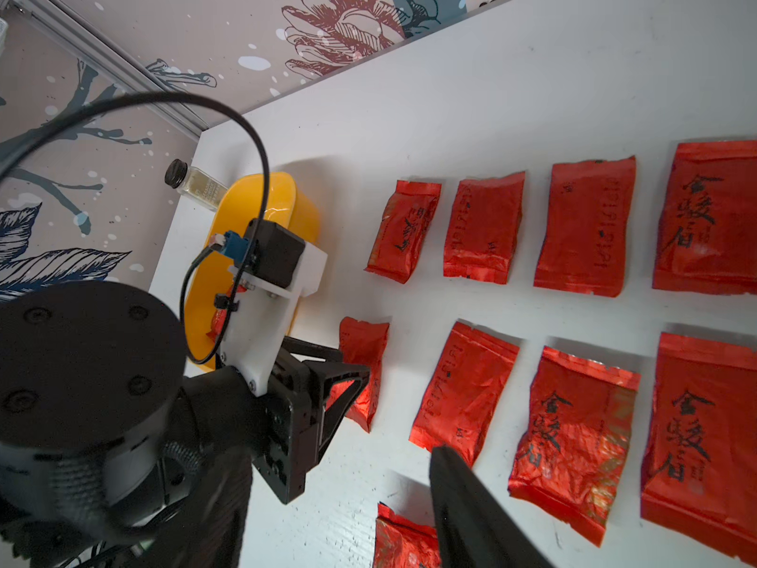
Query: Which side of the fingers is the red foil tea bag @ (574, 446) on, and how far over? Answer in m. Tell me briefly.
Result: 0.149 m to the right.
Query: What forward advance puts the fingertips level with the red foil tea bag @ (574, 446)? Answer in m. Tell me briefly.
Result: The red foil tea bag @ (574, 446): 0.076 m.
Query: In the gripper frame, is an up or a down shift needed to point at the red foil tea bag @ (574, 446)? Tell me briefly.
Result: Move the gripper down.
